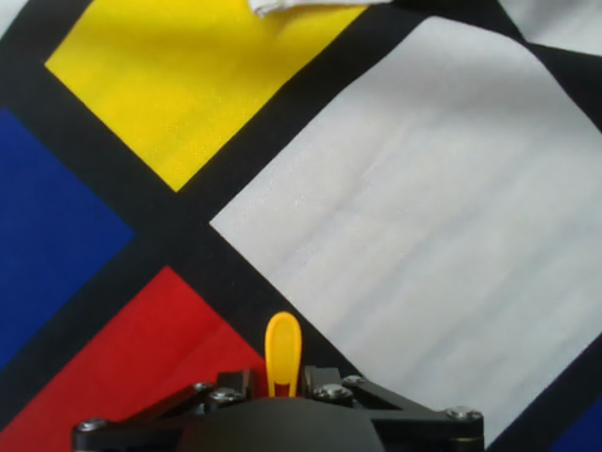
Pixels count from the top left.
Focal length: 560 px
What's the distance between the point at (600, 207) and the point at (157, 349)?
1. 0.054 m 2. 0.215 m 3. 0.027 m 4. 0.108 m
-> 2
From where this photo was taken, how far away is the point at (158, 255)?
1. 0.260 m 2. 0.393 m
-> 1
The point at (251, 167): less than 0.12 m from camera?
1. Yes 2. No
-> 2
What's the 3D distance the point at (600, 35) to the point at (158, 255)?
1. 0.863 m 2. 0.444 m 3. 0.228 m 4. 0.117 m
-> 3
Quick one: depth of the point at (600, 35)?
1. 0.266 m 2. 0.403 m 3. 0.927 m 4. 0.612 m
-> 1
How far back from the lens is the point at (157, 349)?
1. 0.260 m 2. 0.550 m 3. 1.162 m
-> 1
